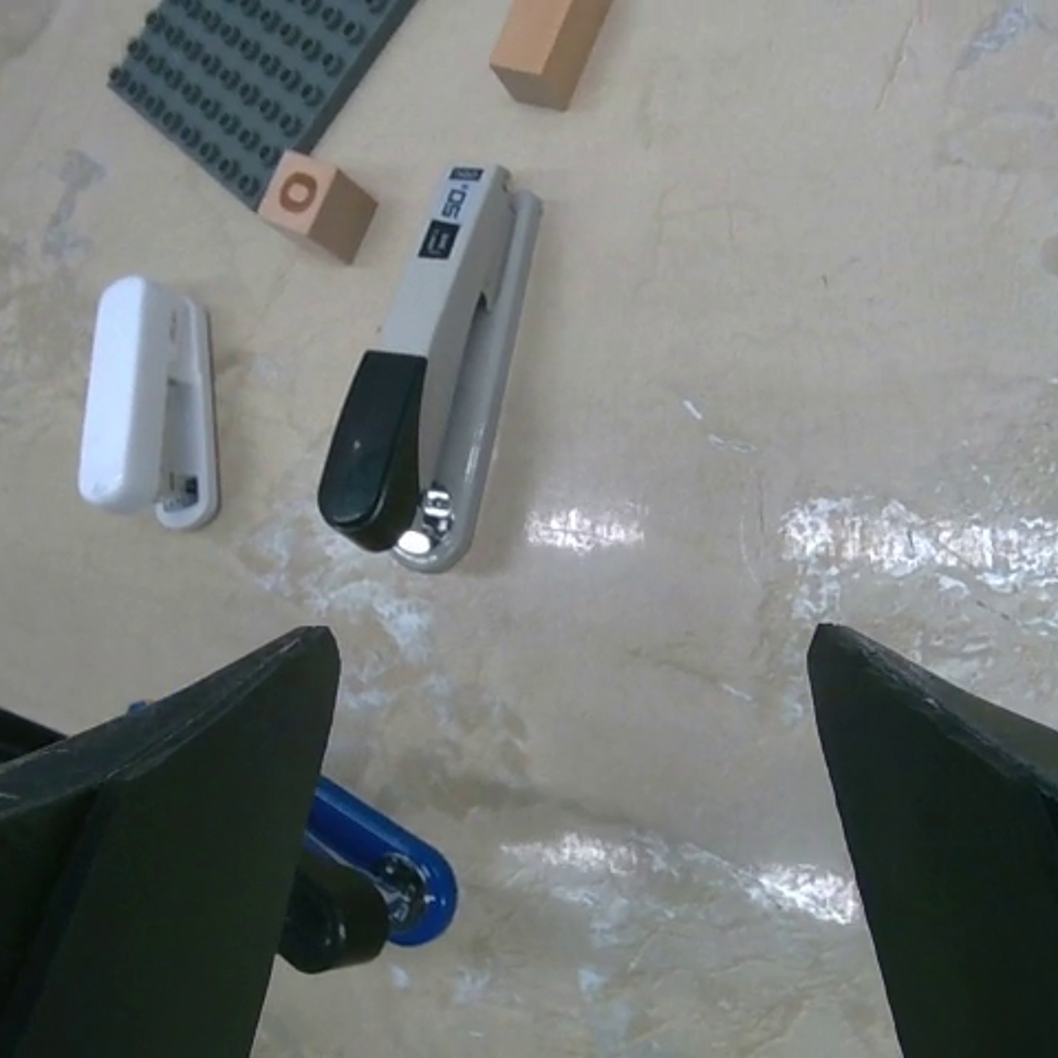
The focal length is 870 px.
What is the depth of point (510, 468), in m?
0.333
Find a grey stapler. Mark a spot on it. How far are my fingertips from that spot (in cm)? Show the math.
Where the fingertips would meet: pixel (569, 647), depth ≈ 14.9 cm
Grey stapler: pixel (415, 430), depth ≈ 29.3 cm
Forward = object depth − fingertip depth = 29.3 − 14.9 = 14.4 cm
Right of the fingertips ≈ -5.3 cm
Down from the fingertips ≈ -5.5 cm
Distance = √(forward² + right² + down²) = √(14.4² + (-5.3)² + (-5.5)²) = 16.3 cm
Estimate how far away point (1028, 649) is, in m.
0.263
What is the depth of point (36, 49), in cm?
46.4
